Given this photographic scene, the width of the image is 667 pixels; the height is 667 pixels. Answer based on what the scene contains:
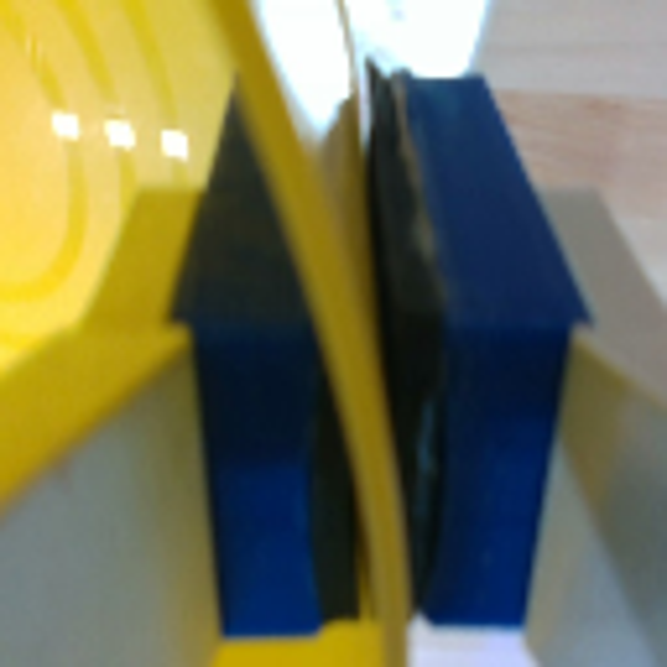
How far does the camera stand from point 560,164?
240mm

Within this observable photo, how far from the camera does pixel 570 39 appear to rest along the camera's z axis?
0.706 feet

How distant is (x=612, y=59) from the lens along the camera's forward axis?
0.719 ft

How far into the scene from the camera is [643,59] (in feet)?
0.72

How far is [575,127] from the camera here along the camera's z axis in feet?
0.77

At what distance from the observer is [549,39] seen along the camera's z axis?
21.5cm

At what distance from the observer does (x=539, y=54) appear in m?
0.22

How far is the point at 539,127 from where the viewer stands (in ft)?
0.77

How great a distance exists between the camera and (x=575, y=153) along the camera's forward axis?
23.8 cm
